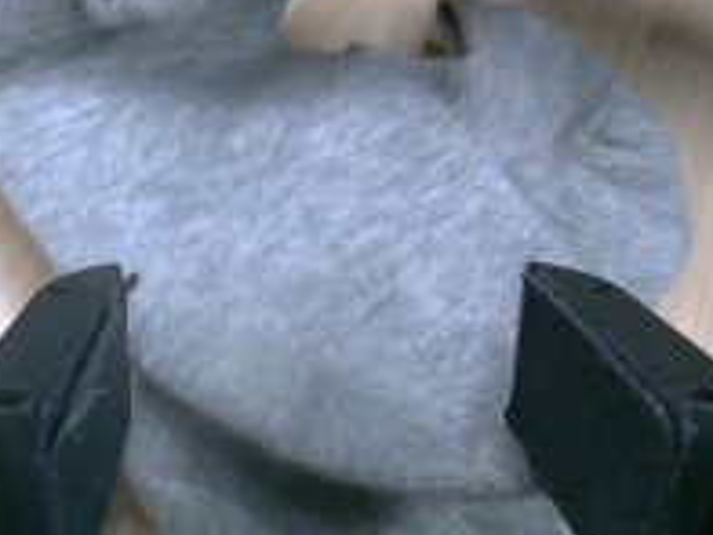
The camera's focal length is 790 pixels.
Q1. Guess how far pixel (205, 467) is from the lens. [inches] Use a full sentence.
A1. Pixel (205, 467) has a depth from the camera of 3.7 inches.

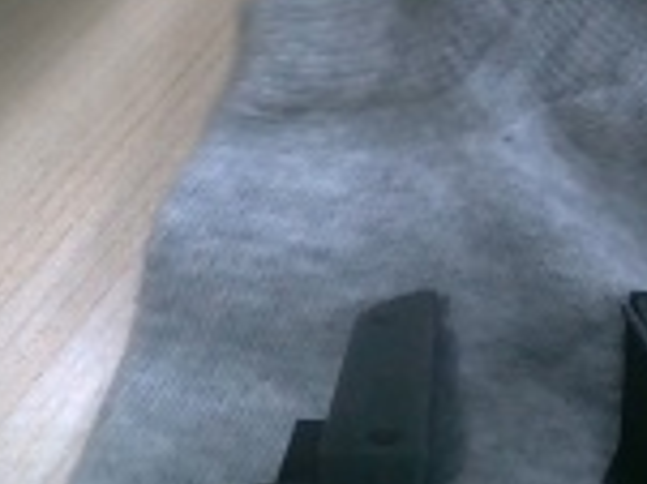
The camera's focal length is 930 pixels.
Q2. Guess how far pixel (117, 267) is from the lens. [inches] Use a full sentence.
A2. Pixel (117, 267) has a depth from the camera of 4.6 inches.

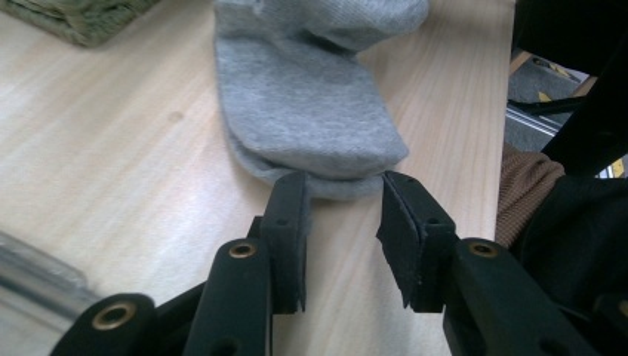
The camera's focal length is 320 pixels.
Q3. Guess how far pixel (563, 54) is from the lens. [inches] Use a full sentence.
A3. Pixel (563, 54) has a depth from the camera of 45.5 inches.

